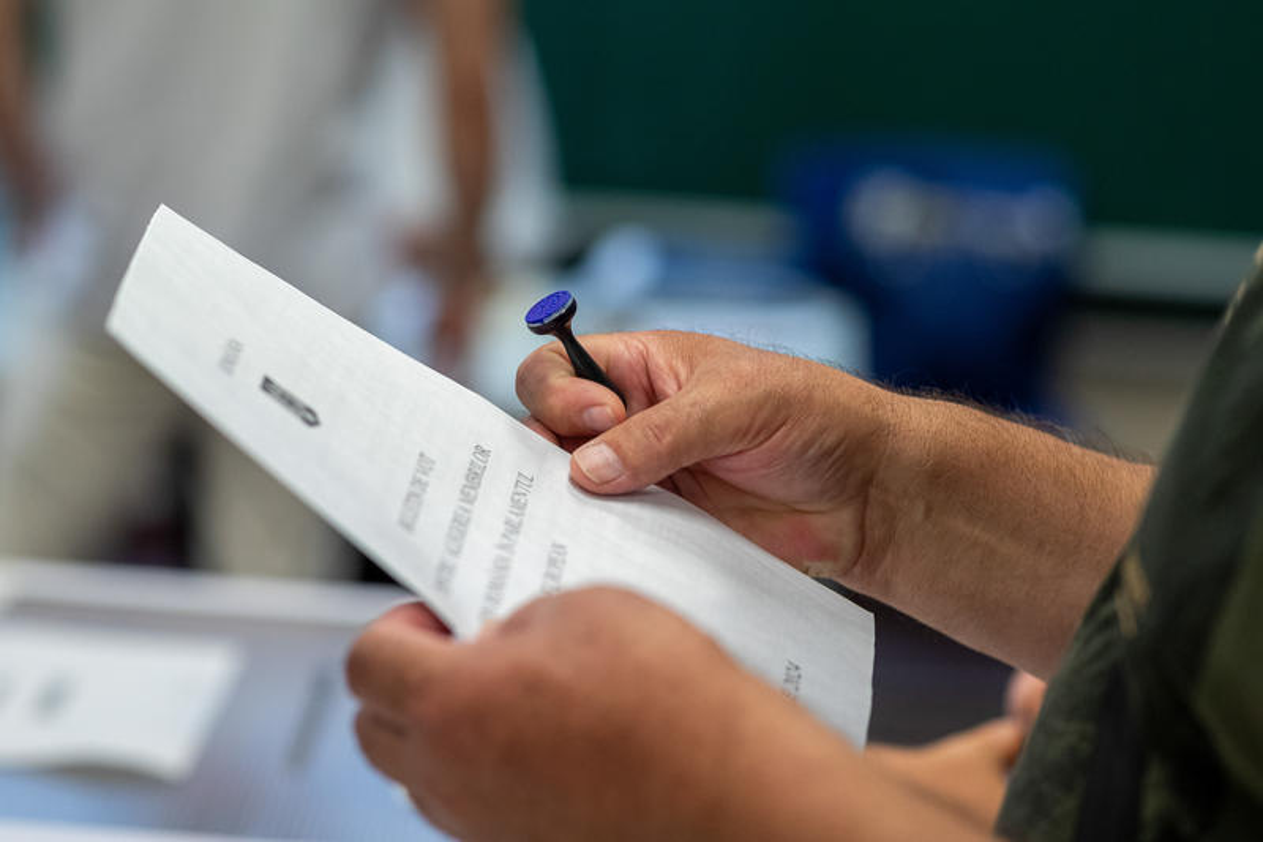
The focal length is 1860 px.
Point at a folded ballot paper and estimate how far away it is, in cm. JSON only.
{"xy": [461, 473], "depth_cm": 62.1}
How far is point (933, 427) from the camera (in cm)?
75.1
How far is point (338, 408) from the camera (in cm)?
61.2
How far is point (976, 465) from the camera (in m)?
0.75
